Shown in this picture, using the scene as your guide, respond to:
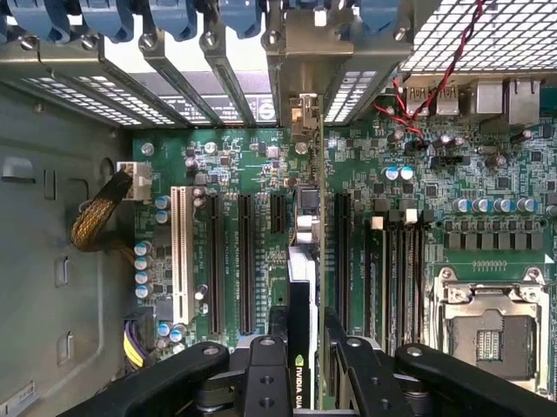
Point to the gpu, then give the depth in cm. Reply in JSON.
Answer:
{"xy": [302, 287], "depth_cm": 14.1}

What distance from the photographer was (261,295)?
0.732 ft

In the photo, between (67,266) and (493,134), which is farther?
(493,134)

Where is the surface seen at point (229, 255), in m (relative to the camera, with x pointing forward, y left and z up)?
(0.222, 0.032, -0.028)

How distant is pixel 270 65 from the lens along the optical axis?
0.124m

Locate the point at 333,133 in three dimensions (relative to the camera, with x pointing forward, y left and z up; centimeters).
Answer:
(21.7, -3.5, 5.0)

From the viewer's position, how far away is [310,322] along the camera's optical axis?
0.467 ft

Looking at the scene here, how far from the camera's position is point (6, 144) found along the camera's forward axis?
134 mm

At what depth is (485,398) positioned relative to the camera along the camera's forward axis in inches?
3.26

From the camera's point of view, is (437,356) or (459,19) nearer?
(437,356)

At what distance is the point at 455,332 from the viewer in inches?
8.61

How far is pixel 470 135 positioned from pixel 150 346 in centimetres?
24.2

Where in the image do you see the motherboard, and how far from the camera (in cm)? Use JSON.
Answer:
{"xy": [487, 173], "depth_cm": 21.6}

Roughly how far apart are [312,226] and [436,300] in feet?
0.379

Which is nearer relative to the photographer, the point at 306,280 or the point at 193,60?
the point at 193,60

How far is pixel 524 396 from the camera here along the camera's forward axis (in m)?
0.083

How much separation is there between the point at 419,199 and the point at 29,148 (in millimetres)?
210

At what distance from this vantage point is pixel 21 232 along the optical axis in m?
0.141

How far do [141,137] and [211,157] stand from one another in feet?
0.154
